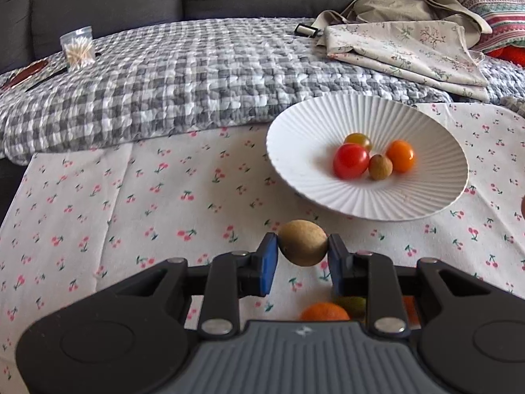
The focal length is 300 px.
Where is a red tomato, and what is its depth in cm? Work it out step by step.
Position in the image: (349, 161)
Edge pixels: (346, 180), (355, 142)
Apparent size = sqrt((355 - 346)^2 + (180 - 142)^2) = 39 px
Real size: about 4.0 cm
Distance from the camera = focal length * real size / apparent size = 300 * 4.0 / 39 = 30.8 cm
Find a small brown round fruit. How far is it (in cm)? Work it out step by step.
Position in the image: (380, 167)
Edge pixels: (380, 154), (380, 180)
Apparent size = 180 - 154 = 26 px
Real size: about 2.7 cm
Distance from the camera = focal length * real size / apparent size = 300 * 2.7 / 26 = 31.2 cm
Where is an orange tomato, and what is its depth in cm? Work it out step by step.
Position in the image: (400, 155)
Edge pixels: (393, 141), (409, 171)
Apparent size = sqrt((409 - 393)^2 + (171 - 141)^2) = 34 px
Real size: about 3.7 cm
Distance from the camera = focal length * real size / apparent size = 300 * 3.7 / 34 = 32.6 cm
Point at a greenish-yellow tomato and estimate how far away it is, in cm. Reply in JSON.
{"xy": [358, 139], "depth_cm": 32.4}
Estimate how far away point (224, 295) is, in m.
0.074
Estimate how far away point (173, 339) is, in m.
0.053
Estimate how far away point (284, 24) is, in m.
0.682
